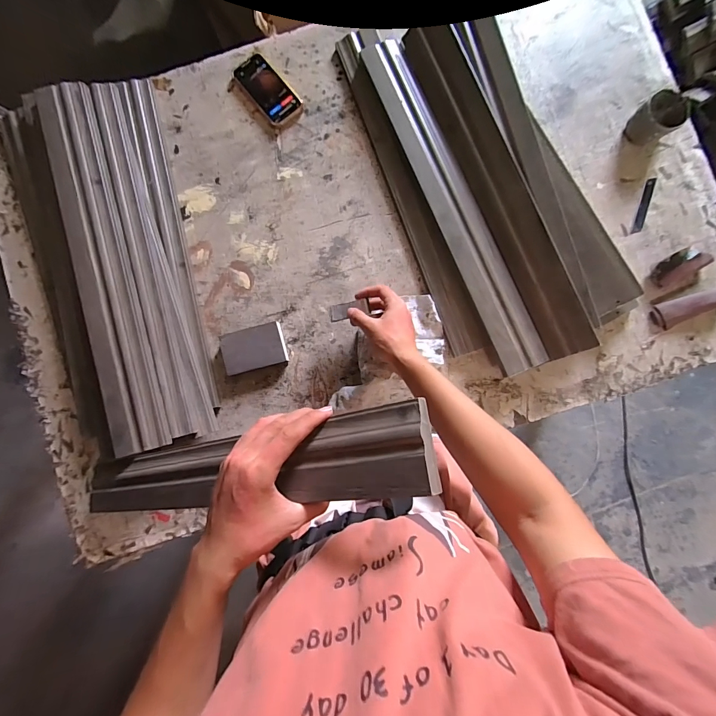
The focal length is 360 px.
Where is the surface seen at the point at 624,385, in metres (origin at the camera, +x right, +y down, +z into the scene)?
(0.449, 0.047, 0.602)

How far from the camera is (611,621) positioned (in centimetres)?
23.6

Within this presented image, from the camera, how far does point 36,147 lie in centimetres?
59.5

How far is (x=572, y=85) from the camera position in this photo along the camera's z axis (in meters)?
0.643

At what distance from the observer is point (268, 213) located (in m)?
0.638

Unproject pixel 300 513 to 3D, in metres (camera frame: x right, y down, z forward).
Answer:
(-0.053, 0.144, 0.331)

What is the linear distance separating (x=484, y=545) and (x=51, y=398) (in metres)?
0.736

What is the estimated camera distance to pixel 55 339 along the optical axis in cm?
63.4

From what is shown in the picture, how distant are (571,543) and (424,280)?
0.434 meters

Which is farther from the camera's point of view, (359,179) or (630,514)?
(630,514)

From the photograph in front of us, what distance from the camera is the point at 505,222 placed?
567mm

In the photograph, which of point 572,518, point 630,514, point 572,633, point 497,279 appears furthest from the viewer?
point 630,514

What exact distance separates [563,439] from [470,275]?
46.00 inches

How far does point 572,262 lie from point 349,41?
0.548 metres

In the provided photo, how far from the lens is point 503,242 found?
0.576 meters

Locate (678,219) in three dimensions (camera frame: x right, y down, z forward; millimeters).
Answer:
(556, -240, 620)

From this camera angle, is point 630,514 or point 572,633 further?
point 630,514

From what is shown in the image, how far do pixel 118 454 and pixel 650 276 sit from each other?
909 millimetres

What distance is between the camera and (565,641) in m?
0.255

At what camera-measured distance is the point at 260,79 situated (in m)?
0.650

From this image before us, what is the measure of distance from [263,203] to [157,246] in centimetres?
19.5

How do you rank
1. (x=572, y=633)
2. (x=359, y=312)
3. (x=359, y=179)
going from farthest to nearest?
1. (x=359, y=179)
2. (x=359, y=312)
3. (x=572, y=633)

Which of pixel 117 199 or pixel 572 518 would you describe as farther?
pixel 117 199
